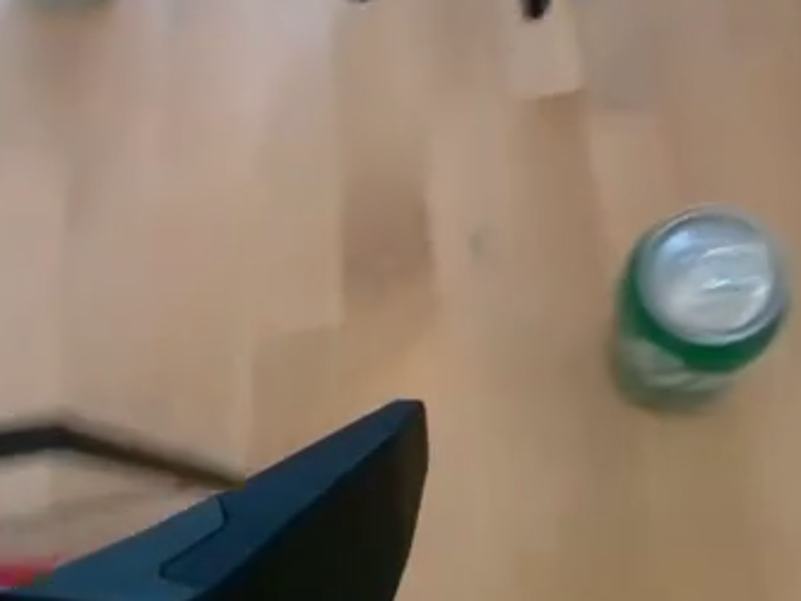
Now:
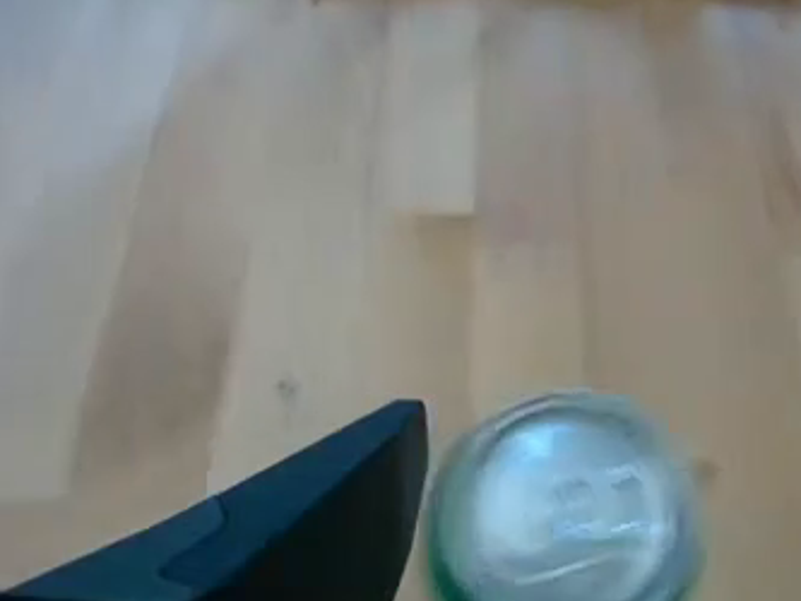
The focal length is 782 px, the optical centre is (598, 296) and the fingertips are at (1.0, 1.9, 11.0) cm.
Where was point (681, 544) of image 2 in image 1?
[782, 286]
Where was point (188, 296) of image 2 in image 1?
[390, 181]
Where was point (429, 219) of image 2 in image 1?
[547, 99]
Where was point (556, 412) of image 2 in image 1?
[695, 219]
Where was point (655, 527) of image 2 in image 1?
[765, 278]
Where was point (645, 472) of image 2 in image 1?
[756, 249]
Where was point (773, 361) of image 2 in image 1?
out of view
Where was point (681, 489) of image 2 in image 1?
[778, 258]
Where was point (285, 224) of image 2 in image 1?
[444, 118]
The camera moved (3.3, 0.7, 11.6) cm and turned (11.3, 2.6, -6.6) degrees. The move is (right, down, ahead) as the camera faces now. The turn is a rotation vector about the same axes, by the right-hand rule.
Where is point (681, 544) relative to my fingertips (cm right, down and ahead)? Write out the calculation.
In image 1: (782, 286)
Lens distortion: small
Without the rotation = (782, 286) rotated by (-11.3, -2.6, 6.6) degrees = (739, 461)
Disparity in y = 461 − 544 = -83 px
Pixels from centre = 461 − 296 = 165 px
Depth = (focal length × move down − pixels from centre × move ahead) / disparity = (782 × 0.7 − 165 × 11.6) / (-83) = (547.4 − 1914) / (-83) = -1366.6 / (-83) = 16.5 cm
Right of the camera = (x − centre x) × depth / focal length = (681 − 598) × 16.5 / 782 = 1.8 cm
Down from the camera = (y − centre y) × depth / focal length = (544 − 296) × 16.5 / 782 = 5.2 cm
From the fingertips = (right, down, depth) − fingertips = (1.8, 5.2, 16.5) − (1.0, 1.9, 11.0) = (0.8, 3.3, 5.5) cm
Is that point where the fingertips would close? no
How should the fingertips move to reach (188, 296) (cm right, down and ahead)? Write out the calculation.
In image 1: (390, 181)
Lens distortion: small
Without the rotation = (390, 181) rotated by (-11.3, -2.6, 6.6) degrees = (360, 310)
Disparity in x = 360 − 188 = 172 px
Pixels from centre = 360 − 598 = -238 px
Depth = (focal length × move right − pixels from centre × move ahead) / disparity = (782 × 3.3 − (-238) × 11.6) / 172 = (2580.6 − (-2760.8)) / 172 = 5341.4 / 172 = 31.1 cm
Right of the camera = (x − centre x) × depth / focal length = (188 − 598) × 31.1 / 782 = -16.3 cm
Down from the camera = (y − centre y) × depth / focal length = (296 − 296) × 31.1 / 782 = 0.0 cm
From the fingertips = (right, down, depth) − fingertips = (-16.3, 0.0, 31.1) − (1.0, 1.9, 11.0) = (-17.3, -1.9, 20.1) cm
Is that point where the fingertips would close? no
